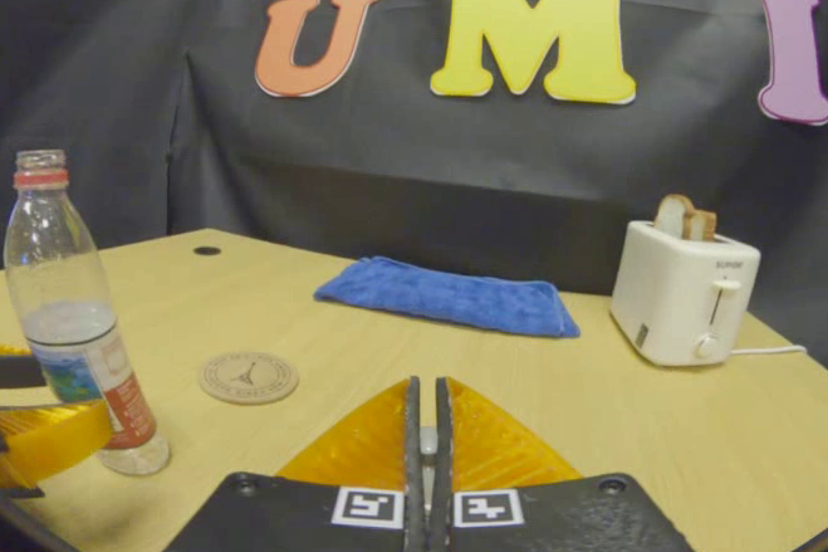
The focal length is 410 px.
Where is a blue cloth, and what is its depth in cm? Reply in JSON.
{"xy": [446, 298], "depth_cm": 55.4}
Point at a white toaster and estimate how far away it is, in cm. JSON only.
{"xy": [681, 289], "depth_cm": 38.0}
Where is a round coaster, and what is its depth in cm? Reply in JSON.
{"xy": [248, 377], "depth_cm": 32.4}
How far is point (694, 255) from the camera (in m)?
0.368
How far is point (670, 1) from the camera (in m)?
0.499
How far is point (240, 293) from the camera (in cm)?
54.4
